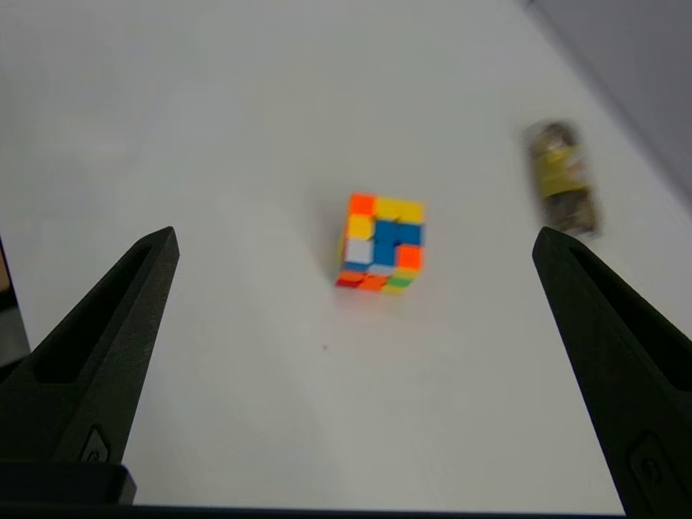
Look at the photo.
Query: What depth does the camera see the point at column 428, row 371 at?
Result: 0.373m
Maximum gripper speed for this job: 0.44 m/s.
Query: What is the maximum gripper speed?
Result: 0.44 m/s
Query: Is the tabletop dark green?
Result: No, it's white.
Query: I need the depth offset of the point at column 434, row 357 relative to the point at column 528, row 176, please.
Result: -0.100m
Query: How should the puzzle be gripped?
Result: Grip it gently on two opposite sides so its layers don't twist.
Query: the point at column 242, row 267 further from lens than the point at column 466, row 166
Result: no
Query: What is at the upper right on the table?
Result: A small, blurry container with a yellow label.
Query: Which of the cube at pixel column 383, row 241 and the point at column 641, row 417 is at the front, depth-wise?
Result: the point at column 641, row 417
